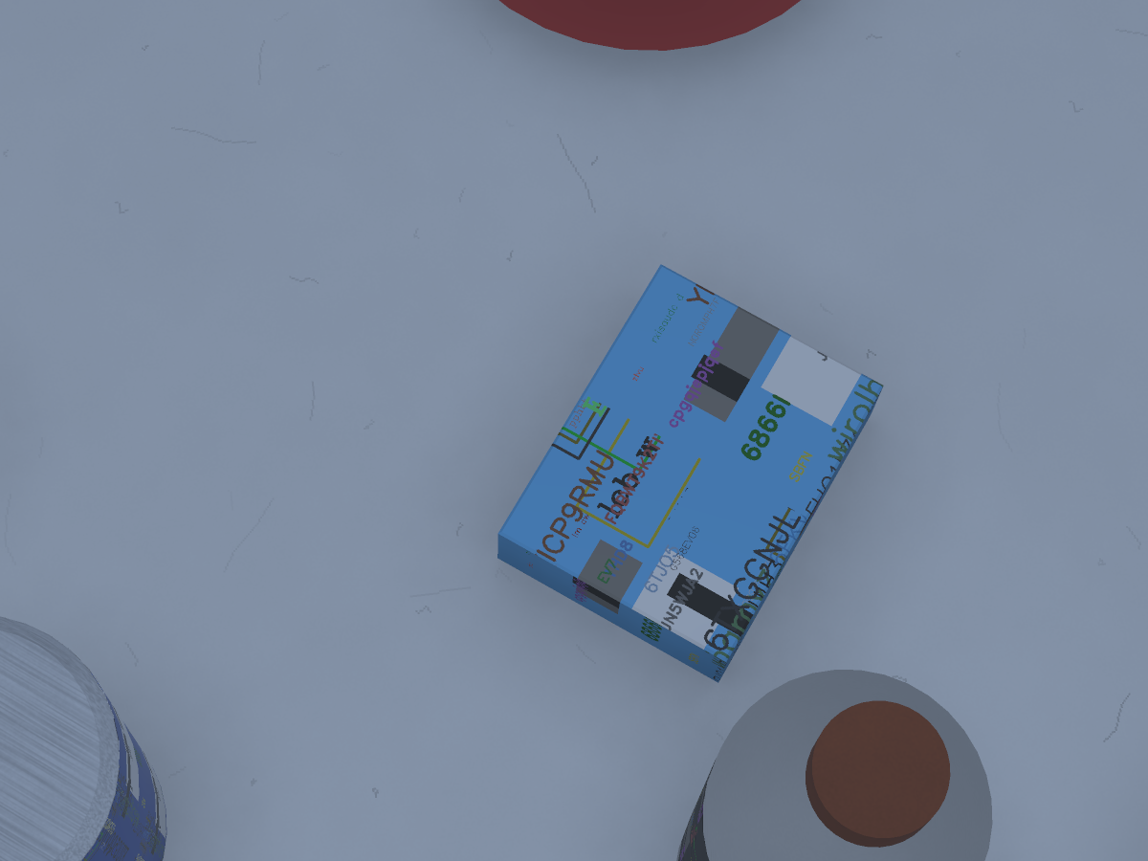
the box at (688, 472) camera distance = 30.0 in
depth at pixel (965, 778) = 24.9 in
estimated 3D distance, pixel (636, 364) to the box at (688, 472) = 1.4 in
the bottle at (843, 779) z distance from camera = 23.2 in
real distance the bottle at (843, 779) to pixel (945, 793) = 0.9 in
